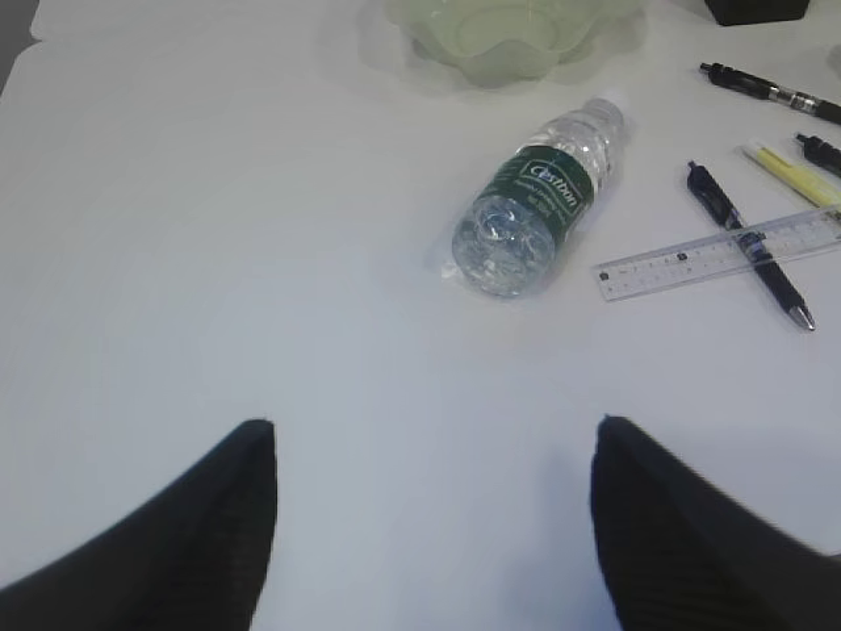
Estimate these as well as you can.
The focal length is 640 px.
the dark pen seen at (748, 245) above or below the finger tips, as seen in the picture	above
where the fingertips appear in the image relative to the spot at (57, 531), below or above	above
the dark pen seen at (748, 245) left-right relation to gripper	right
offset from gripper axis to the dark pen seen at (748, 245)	20 cm to the right, 5 cm down
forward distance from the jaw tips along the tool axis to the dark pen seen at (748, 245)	30 cm
